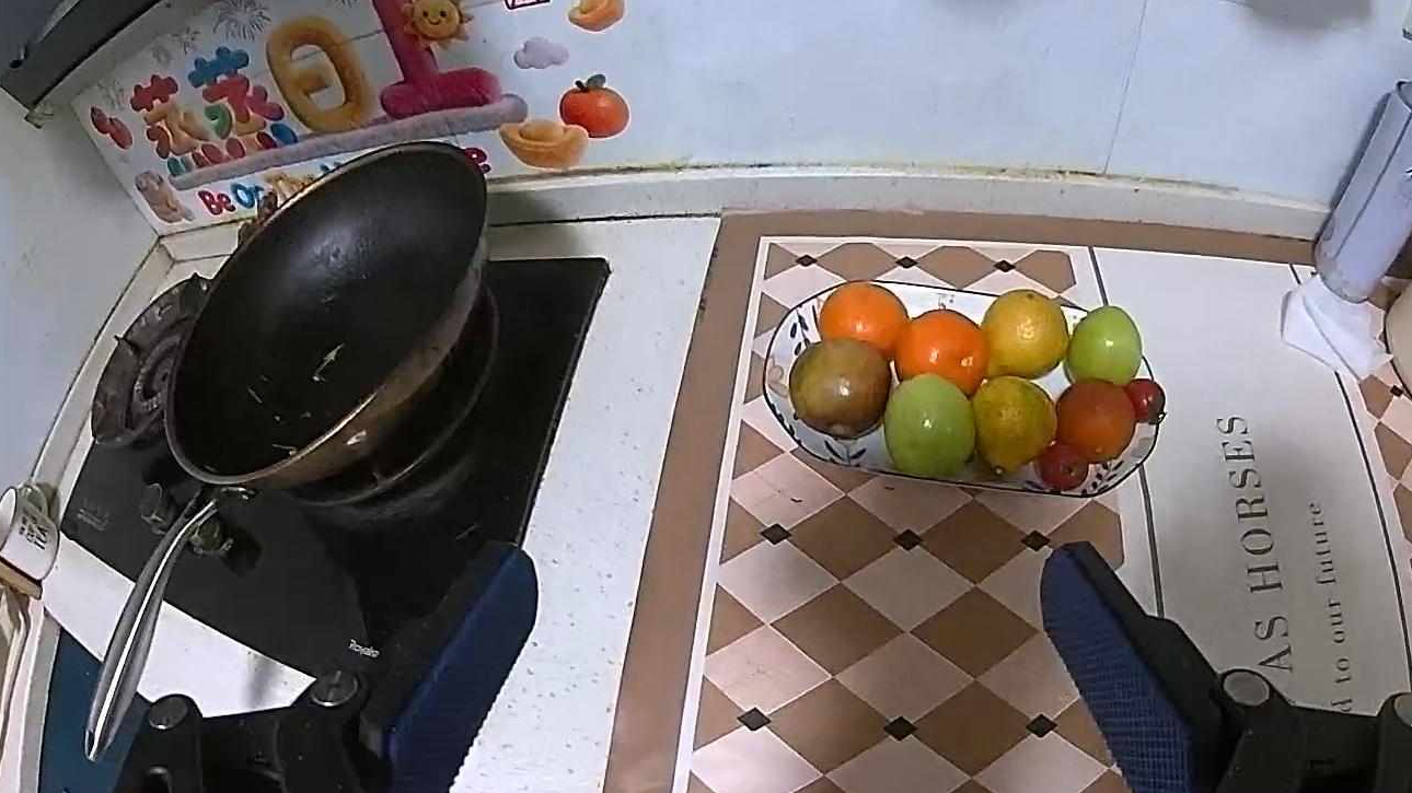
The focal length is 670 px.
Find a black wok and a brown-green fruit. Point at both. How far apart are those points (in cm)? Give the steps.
Black wok: at (333, 317), depth: about 48.5 cm
Brown-green fruit: at (837, 386), depth: about 40.9 cm
Gap across the image: about 42.6 cm
Depth gap = 48.5 - 40.9 = 7.6 cm
Distance = sqrt(gap across the image^2 + depth gap^2) = sqrt(42.6^2 + 7.6^2) = 43.3 cm
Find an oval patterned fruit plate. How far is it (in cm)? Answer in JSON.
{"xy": [965, 475], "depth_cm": 42.5}
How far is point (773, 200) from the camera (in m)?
0.59
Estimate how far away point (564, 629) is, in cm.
39.0
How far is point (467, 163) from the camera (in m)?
0.44
